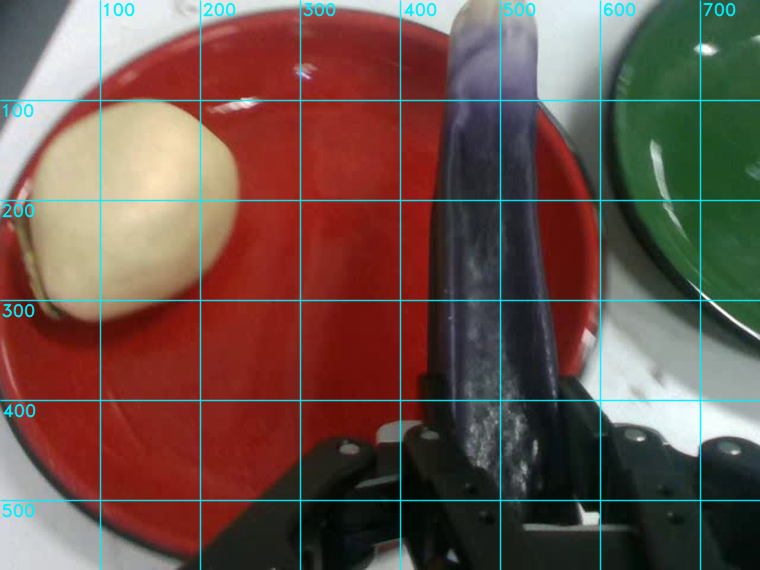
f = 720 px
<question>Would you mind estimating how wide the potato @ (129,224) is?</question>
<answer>It's about 0.086 m across.</answer>
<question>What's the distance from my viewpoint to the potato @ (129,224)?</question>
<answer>It's about 0.260 m away.</answer>
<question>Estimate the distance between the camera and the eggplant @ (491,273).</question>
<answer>Looks like 0.187 m.</answer>
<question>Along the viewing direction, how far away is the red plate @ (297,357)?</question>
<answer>It's roughly 0.299 m from the lens.</answer>
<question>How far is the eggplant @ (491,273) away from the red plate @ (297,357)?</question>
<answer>They're about 0.134 m apart.</answer>
